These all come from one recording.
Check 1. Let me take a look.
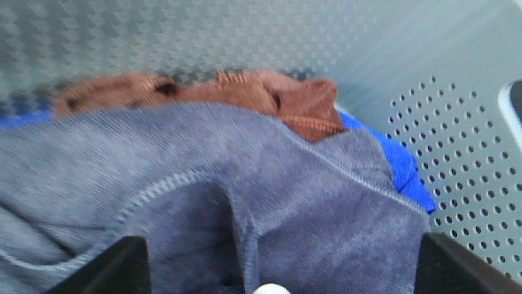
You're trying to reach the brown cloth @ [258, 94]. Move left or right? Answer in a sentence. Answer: Horizontally, the brown cloth @ [258, 94] is offset from the gripper to the left.
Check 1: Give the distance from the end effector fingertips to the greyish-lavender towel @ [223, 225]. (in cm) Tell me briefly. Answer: The greyish-lavender towel @ [223, 225] sits 10.8cm from the gripper's fingertips.
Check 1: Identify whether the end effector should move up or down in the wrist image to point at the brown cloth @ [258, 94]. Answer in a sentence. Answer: In the wrist camera frame, the gripper points at the brown cloth @ [258, 94] by going up.
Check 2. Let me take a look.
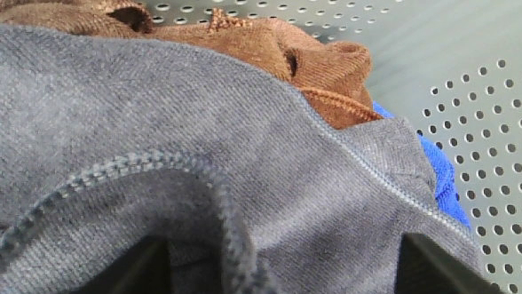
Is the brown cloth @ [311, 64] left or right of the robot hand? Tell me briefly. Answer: The brown cloth @ [311, 64] is positioned to the gripper's right.
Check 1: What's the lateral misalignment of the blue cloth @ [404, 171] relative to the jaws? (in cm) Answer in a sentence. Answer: Laterally, the blue cloth @ [404, 171] lies away from the gripper tips by 9.2cm right.
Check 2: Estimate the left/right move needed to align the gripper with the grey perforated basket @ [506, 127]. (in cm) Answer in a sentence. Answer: The off-center distance of the grey perforated basket @ [506, 127] from the gripper centerline is 11.6cm right.
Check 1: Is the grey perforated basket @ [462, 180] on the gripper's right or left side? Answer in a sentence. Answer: Horizontally, the grey perforated basket @ [462, 180] is offset from the gripper to the right.
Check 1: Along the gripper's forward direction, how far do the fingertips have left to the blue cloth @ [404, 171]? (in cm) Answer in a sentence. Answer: Looking down the gripper's axis, the fingertips are behind the blue cloth @ [404, 171] by 19.1cm.
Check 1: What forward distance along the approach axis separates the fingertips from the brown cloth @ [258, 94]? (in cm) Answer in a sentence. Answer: For the fingertips to be even with the brown cloth @ [258, 94], the arm must advance 15.8cm.
